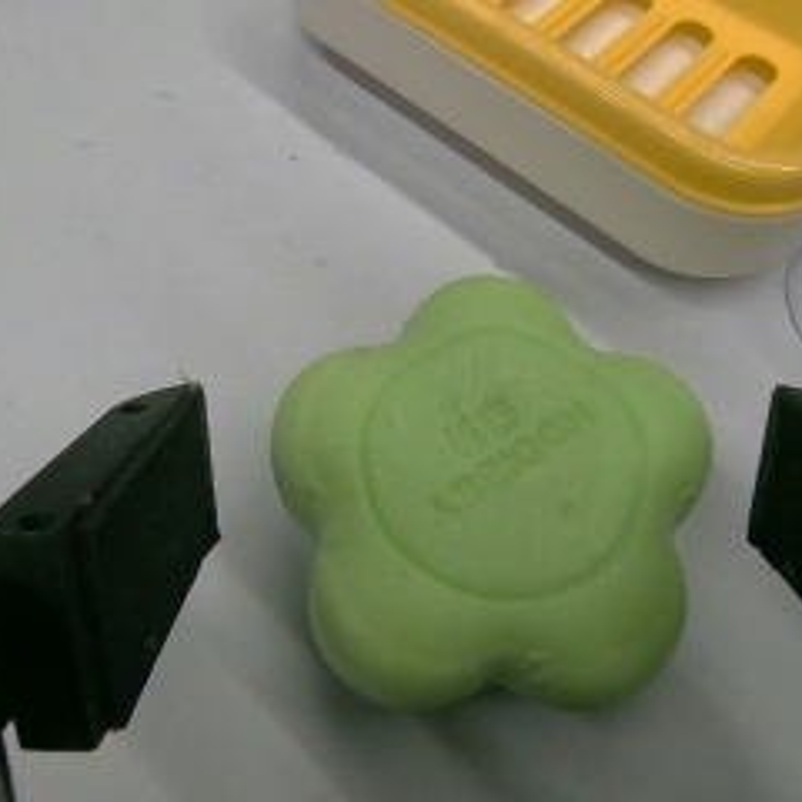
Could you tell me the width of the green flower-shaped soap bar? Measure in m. I'd estimate 0.057 meters.
